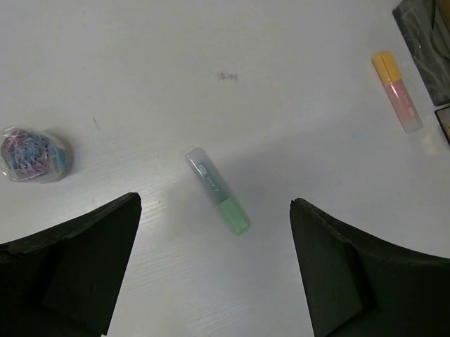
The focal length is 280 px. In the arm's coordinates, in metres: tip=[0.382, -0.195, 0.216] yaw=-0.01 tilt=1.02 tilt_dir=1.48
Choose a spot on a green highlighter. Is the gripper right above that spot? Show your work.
Green highlighter: at (218, 191)
Spot straight below the gripper: (200, 204)
Error right in the picture ~ 0.022 m
Error up in the picture ~ 0.016 m
Picture right, in the arm's axes = (cos(yaw), sin(yaw)) = (cos(-0.01), sin(-0.01)) = (1.000, -0.010)
Picture up, in the arm's axes = (-sin(yaw), cos(yaw)) = (0.010, 1.000)
Move = error right * picture right + error up * picture up = 0.022 * (1.000, -0.010) + 0.016 * (0.010, 1.000) = (0.022, 0.016) m
New position = tip + move = (0.382, -0.195) + (0.022, 0.016) = (0.404, -0.179) m
Distance to move = sqrt(0.022**2 + 0.016**2) = 0.027 m
Lined up (within 0.02 m)? 0.027 >= 0.02, so no
